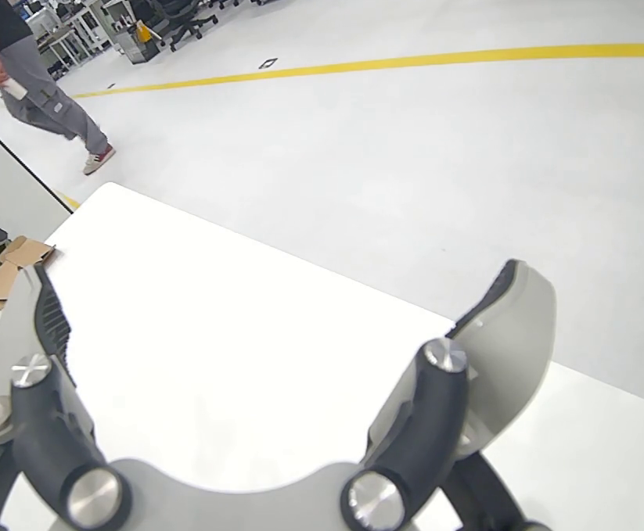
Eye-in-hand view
[request] Depth of the spot at (516,338) from the viewer?
[A] 3.3 inches
[B] 5.2 inches
[reply] [A] 3.3 inches
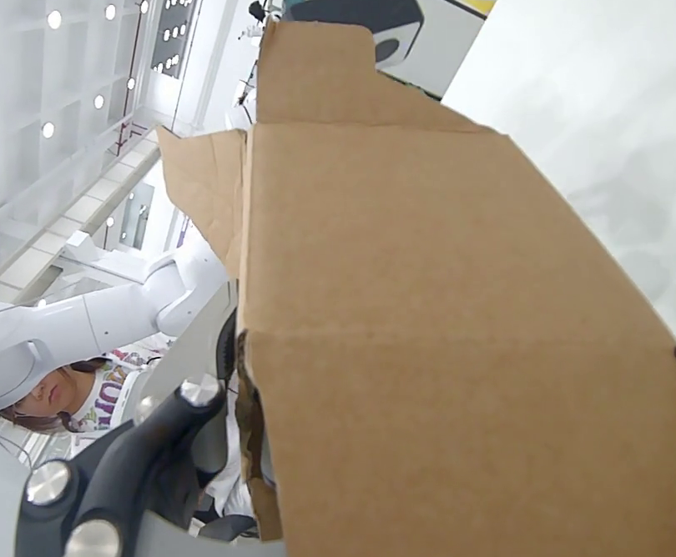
[request] Depth of the spot at (609,340) from the viewer?
[A] 2.8 inches
[B] 5.7 inches
[reply] [A] 2.8 inches
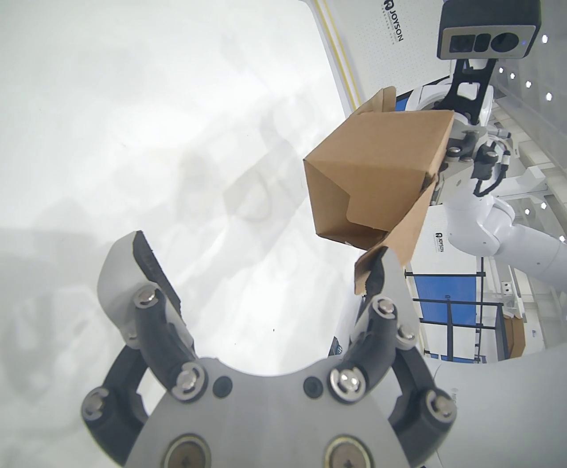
[request] Depth of the spot at (57,210) from the viewer?
[A] 5.1 inches
[B] 8.9 inches
[reply] [A] 5.1 inches
